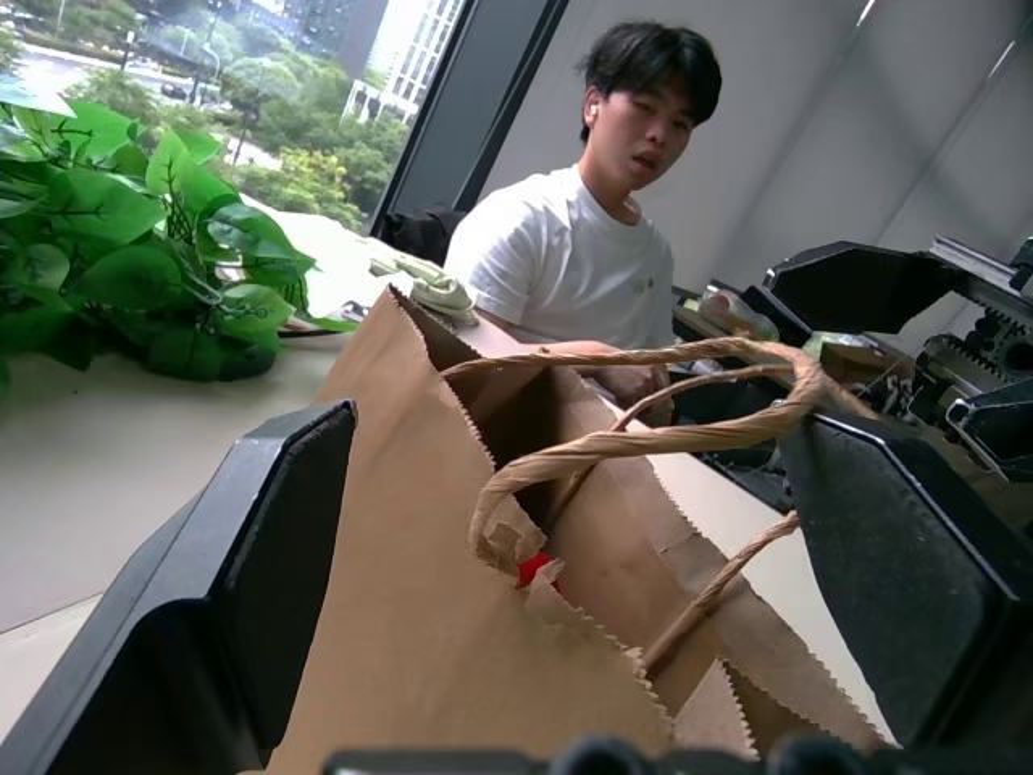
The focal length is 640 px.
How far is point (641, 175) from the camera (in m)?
0.956
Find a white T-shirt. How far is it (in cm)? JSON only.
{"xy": [554, 267], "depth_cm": 97.8}
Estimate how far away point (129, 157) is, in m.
0.398
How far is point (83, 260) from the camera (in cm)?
36.1
